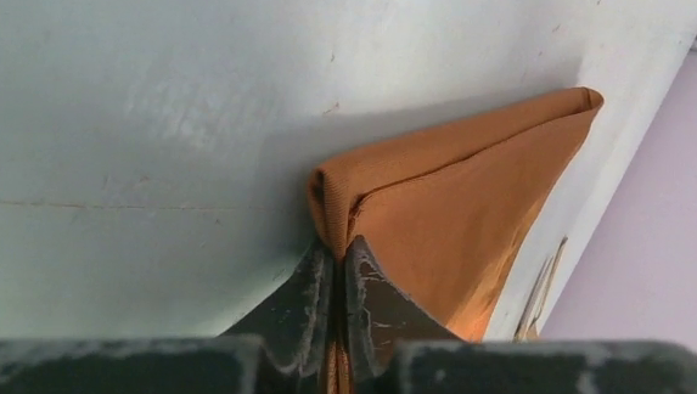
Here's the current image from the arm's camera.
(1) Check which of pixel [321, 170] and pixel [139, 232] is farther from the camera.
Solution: Pixel [321, 170], I'd say.
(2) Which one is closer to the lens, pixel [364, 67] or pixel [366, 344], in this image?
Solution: The nearer one is pixel [366, 344].
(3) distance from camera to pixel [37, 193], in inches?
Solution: Looks like 3.0 inches.
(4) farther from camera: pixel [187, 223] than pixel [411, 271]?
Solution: No
